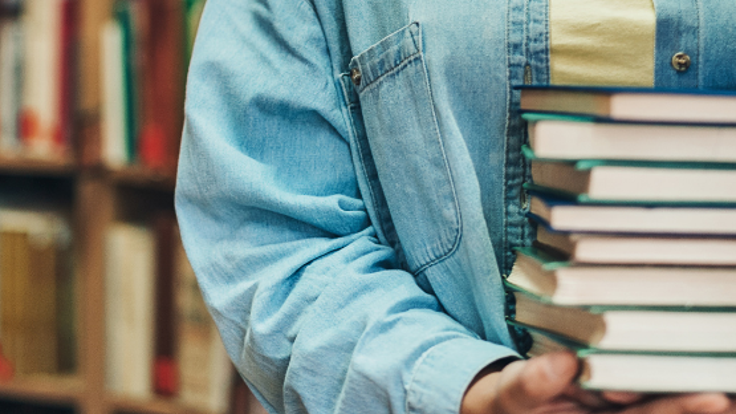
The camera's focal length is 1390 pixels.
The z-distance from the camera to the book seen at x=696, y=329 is 81.6 centimetres.
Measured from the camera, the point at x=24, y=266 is 166.0 centimetres away.
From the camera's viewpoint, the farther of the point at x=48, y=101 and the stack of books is the point at x=48, y=101.
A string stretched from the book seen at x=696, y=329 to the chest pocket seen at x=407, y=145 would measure 21.7 centimetres.
